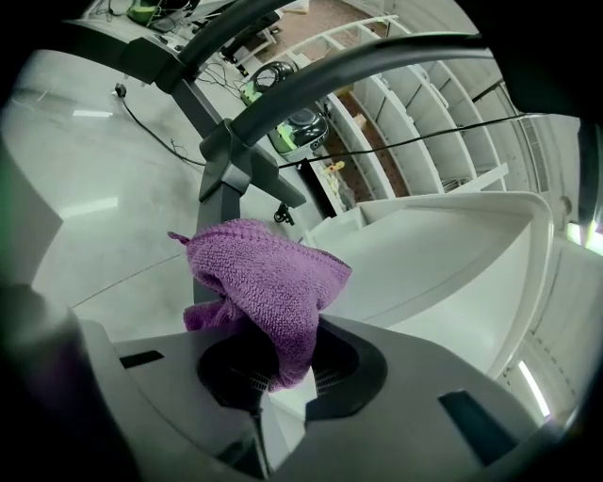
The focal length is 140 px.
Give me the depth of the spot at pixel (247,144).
Around 17.8 cm.

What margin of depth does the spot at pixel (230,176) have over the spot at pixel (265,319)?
I'd say 6.6 cm.

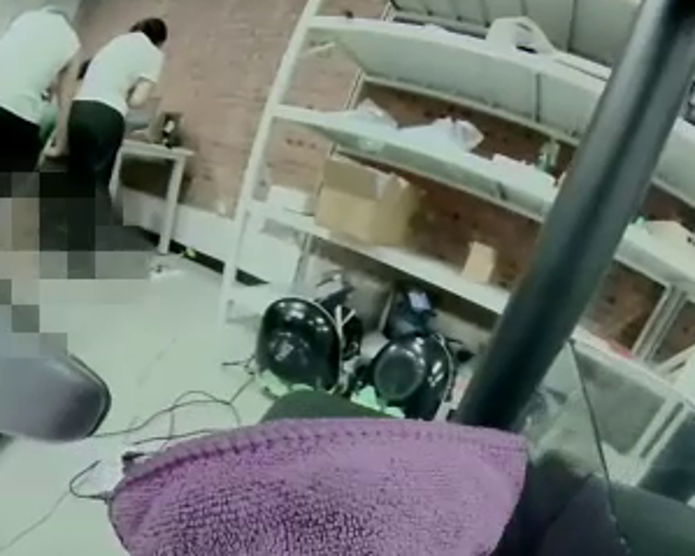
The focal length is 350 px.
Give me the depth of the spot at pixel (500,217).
Around 175.3 cm.

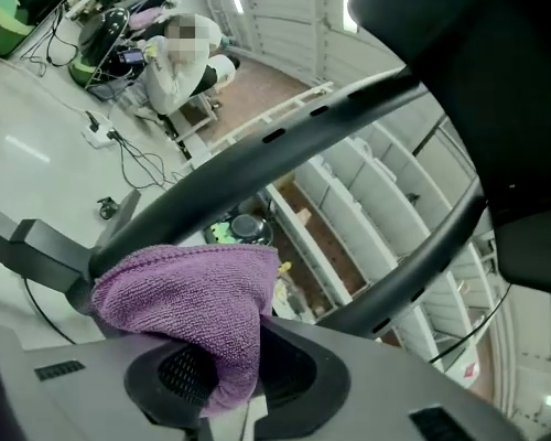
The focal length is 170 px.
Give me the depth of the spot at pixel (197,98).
Around 203.9 cm.

